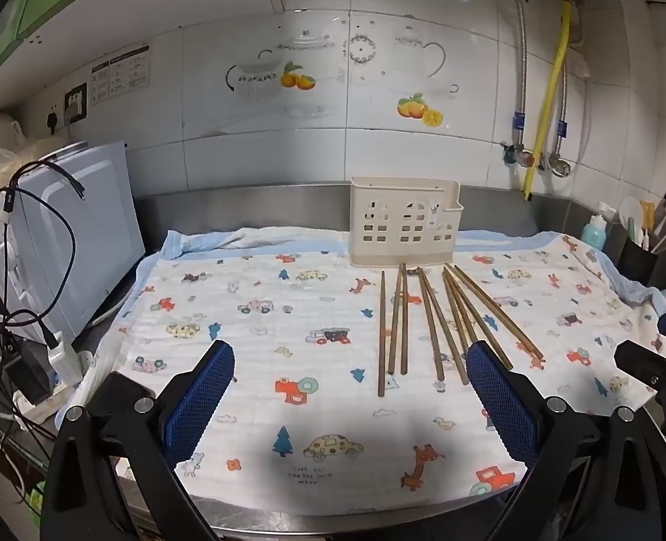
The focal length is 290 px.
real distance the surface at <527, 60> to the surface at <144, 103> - 33.6 inches
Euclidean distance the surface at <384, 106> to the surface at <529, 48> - 16.4 inches
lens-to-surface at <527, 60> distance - 16.4 inches
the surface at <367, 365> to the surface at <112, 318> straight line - 15.5 inches
